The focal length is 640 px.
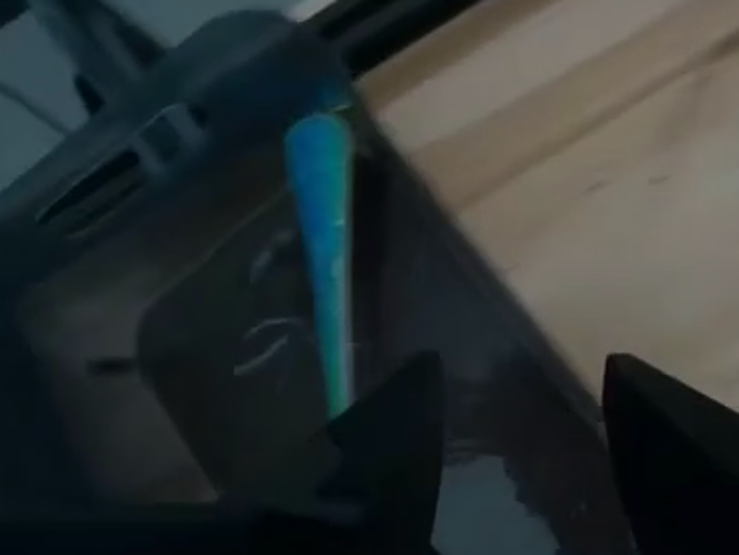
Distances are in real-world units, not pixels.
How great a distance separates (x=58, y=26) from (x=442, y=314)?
162mm

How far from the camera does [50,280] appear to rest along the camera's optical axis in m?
0.27

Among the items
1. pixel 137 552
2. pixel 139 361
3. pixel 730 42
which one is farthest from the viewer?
pixel 139 361

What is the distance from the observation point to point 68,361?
266mm

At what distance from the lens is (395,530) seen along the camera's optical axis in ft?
0.22

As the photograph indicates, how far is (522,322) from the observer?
8.58 inches

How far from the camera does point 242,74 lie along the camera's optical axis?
24.2cm

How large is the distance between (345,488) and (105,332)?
0.22 metres

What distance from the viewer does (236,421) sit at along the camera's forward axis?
0.800 ft

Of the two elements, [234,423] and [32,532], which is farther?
[234,423]

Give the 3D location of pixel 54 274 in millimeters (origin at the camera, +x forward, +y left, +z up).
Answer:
(272, 121, 1)

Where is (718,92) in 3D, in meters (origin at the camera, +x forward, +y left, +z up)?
(0.207, -0.121, 0.065)

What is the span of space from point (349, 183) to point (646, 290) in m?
0.11

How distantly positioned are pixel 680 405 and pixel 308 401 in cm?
17.2

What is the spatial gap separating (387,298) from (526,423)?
0.07 m

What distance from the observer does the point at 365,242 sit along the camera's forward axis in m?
0.23

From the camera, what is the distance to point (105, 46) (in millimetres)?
241

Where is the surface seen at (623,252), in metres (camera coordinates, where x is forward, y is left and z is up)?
(0.210, -0.087, 0.009)

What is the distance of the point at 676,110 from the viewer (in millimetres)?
211

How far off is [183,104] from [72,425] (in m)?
0.13

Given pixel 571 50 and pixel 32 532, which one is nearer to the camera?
pixel 32 532

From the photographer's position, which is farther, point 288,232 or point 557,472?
point 288,232

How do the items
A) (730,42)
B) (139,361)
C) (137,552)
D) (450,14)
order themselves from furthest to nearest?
(139,361) > (450,14) > (730,42) > (137,552)
